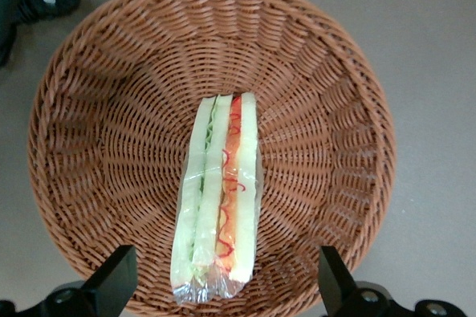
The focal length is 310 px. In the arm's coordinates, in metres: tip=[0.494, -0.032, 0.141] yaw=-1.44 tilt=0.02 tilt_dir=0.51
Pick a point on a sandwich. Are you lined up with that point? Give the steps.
Sandwich: at (218, 210)
Where the gripper would land: (233, 229)
Offset right in the picture ~ -0.010 m
Offset up in the picture ~ 0.009 m
Picture right, in the arm's axes = (cos(yaw), sin(yaw)) = (cos(-1.44), sin(-1.44)) = (0.130, -0.991)
Picture up, in the arm's axes = (-sin(yaw), cos(yaw)) = (0.991, 0.130)
Move = offset right * picture right + offset up * picture up = -0.010 * (0.130, -0.991) + 0.009 * (0.991, 0.130) = (0.008, 0.011) m
New position = tip + move = (0.494, -0.032) + (0.008, 0.011) = (0.502, -0.021) m
Length of the move = sqrt(0.008**2 + 0.011**2) = 0.014 m
Lined up (within 0.02 m)? 0.014 < 0.02, so yes
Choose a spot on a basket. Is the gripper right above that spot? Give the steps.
Basket: at (90, 115)
Where the gripper would land: (233, 229)
Offset right in the picture ~ -0.131 m
Offset up in the picture ~ 0.069 m
Picture right, in the arm's axes = (cos(yaw), sin(yaw)) = (cos(-1.44), sin(-1.44)) = (0.130, -0.991)
Picture up, in the arm's axes = (-sin(yaw), cos(yaw)) = (0.991, 0.130)
Move = offset right * picture right + offset up * picture up = -0.131 * (0.130, -0.991) + 0.069 * (0.991, 0.130) = (0.051, 0.139) m
New position = tip + move = (0.494, -0.032) + (0.051, 0.139) = (0.545, 0.107) m
Length of the move = sqrt(0.051**2 + 0.139**2) = 0.148 m
Lined up (within 0.02 m)? 0.148 >= 0.02, so no
